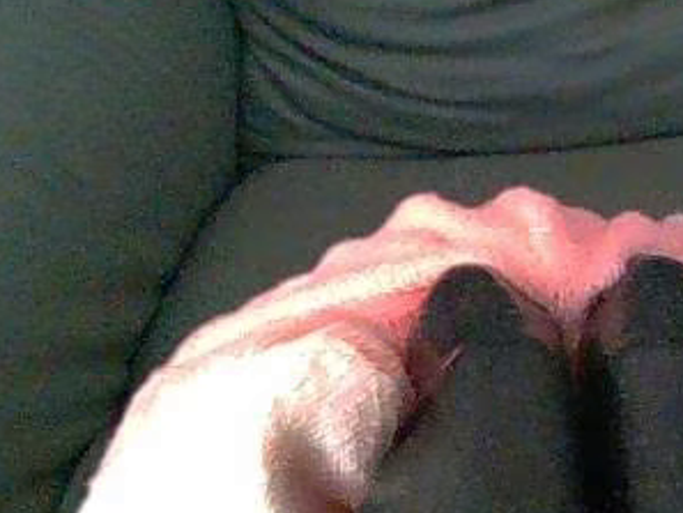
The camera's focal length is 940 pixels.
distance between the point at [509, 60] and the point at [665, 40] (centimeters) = 10
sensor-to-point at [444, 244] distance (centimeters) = 11
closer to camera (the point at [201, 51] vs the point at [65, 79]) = point at [65, 79]
